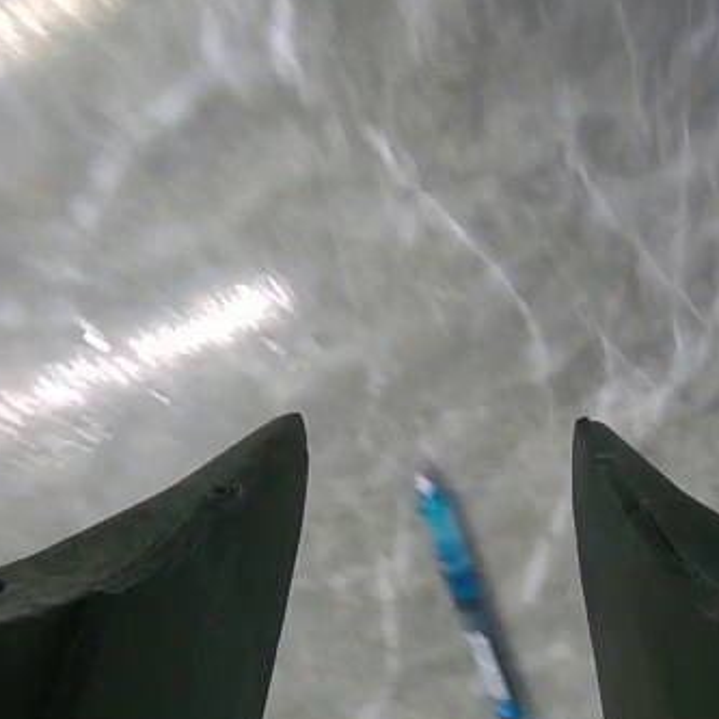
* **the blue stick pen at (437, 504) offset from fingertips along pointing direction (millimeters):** 41
